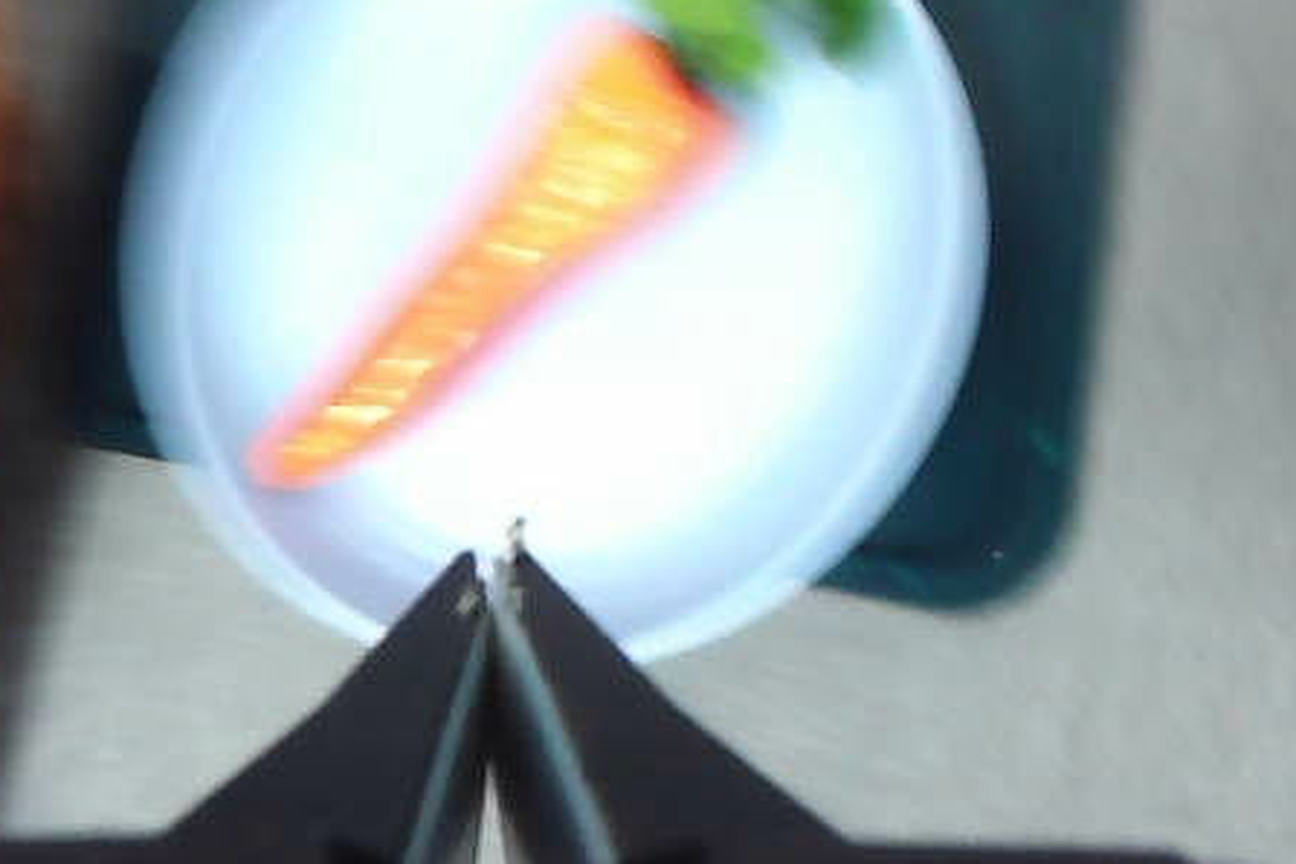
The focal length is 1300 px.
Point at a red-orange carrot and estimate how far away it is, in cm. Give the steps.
Location: (633, 131)
Opposite edges: (262, 482), (676, 68)
Size in the image = √((676 − 262)² + (482 − 68)²) = 585 px
True size ≈ 13.8 cm
Distance from the camera = focal length × true size ÷ size in the image = 1300 × 13.8 ÷ 585 = 30.7 cm
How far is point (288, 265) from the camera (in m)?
0.34
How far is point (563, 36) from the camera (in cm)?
32.1
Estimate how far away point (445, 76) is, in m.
0.33
